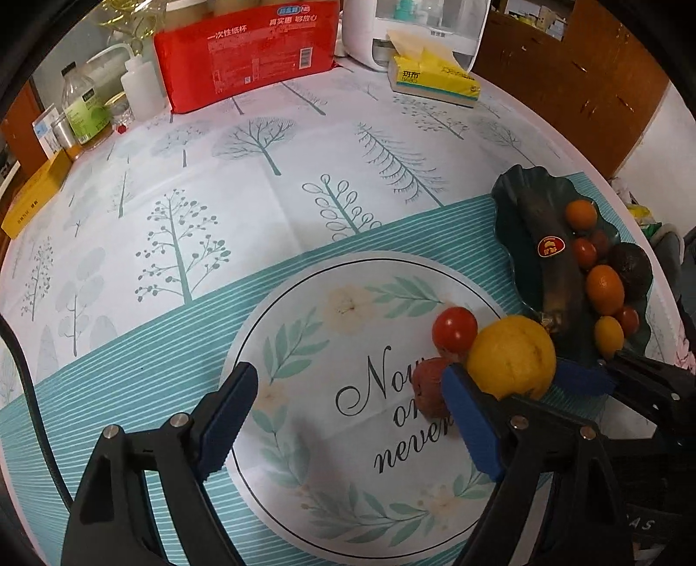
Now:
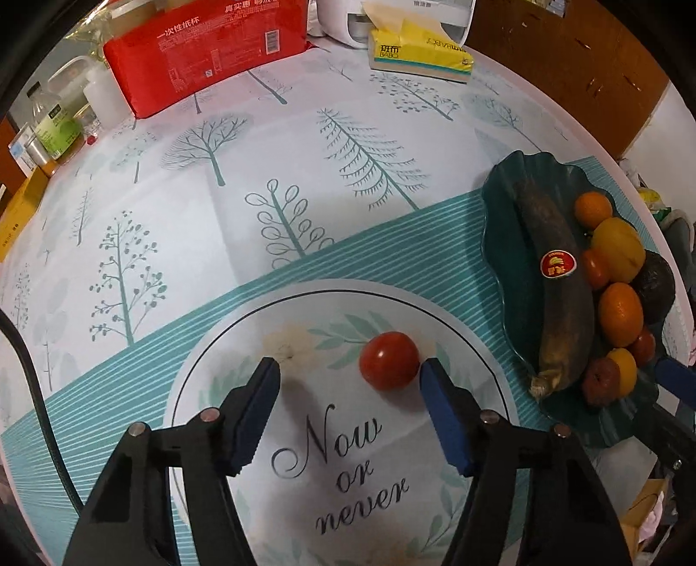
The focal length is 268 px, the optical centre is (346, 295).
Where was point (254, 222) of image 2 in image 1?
[313, 205]
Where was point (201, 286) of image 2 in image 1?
[267, 251]
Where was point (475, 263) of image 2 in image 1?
[490, 246]
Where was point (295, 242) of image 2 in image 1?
[350, 222]
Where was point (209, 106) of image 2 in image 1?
[250, 109]
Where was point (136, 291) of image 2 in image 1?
[195, 255]
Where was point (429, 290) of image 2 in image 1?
[457, 263]
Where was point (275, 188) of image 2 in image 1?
[328, 181]
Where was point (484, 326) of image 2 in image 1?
[501, 291]
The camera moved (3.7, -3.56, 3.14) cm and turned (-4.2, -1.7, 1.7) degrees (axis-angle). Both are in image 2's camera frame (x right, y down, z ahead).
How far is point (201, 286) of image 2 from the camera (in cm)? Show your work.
In image 1: (267, 251)
Lens distortion: too large to triangulate
Estimated depth ≈ 14.4 cm
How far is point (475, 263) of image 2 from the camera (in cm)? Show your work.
In image 1: (490, 246)
Lens distortion: too large to triangulate
Estimated depth ≈ 15.4 cm
